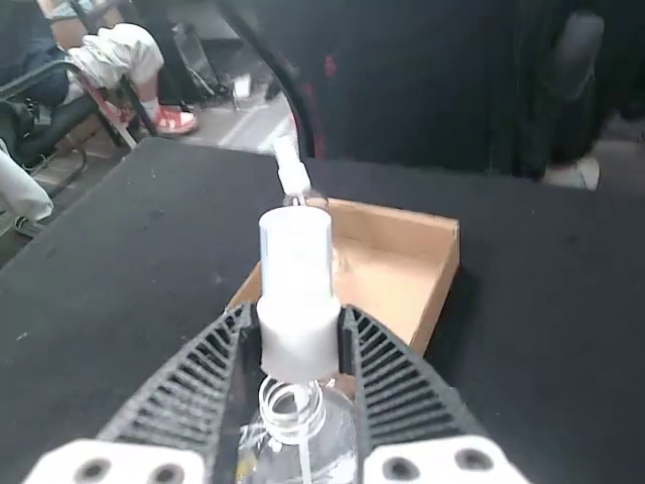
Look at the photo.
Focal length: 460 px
How far back from the lens is the spot at pixel [38, 337] in cm? Return JSON.
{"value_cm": 46.6}
What depth does the camera see the spot at pixel [419, 437] at in cm? Return JSON.
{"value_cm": 8.4}
Estimate how far from the lens the spot at pixel [619, 281] is. (Unit: cm) Return JSON.
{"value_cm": 35.8}
Need depth of the spot at pixel [596, 328] from the camera. (Unit: cm) Return JSON.
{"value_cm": 33.9}
What is the distance between the spot at pixel [621, 214] and the spot at pixel [619, 281], measured point to point in cm? Return JSON.
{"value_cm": 7.3}
From the camera's viewpoint, is the spot at pixel [621, 214] closer in than the spot at pixel [331, 184]? Return JSON.
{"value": true}
